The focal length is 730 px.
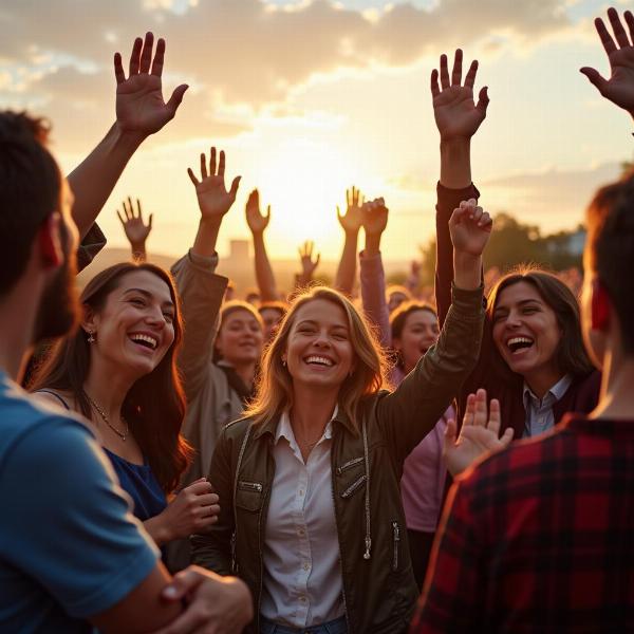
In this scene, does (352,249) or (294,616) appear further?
(352,249)

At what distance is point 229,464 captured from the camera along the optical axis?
3.56 metres

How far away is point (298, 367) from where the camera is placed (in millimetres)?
3764

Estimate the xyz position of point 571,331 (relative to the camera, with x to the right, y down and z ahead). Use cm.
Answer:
(134, 8, 387)

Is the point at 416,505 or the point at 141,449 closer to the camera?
the point at 141,449

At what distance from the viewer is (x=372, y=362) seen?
3.75 m

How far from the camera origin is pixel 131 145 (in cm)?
343

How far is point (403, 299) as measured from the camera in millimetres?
8703

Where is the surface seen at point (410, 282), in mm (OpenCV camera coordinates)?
(1697, -623, 13305)

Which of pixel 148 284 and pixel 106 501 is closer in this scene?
pixel 106 501

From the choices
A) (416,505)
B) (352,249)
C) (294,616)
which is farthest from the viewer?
(352,249)

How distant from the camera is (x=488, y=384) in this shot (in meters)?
4.02

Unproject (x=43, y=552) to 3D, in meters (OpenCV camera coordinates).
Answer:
(-0.54, 0.47, 1.45)

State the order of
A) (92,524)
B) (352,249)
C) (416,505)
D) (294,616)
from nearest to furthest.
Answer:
(92,524) → (294,616) → (416,505) → (352,249)

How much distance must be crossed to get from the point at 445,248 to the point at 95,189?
1.73 m

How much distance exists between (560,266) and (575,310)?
73.8 metres

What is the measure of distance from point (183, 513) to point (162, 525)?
0.10 meters

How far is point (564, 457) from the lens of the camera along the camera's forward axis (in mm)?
1562

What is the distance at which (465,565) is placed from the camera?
161 cm

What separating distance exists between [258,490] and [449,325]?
3.77 feet

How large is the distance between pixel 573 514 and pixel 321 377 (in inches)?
86.8

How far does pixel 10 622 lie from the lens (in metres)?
1.53

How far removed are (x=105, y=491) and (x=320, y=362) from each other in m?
2.27
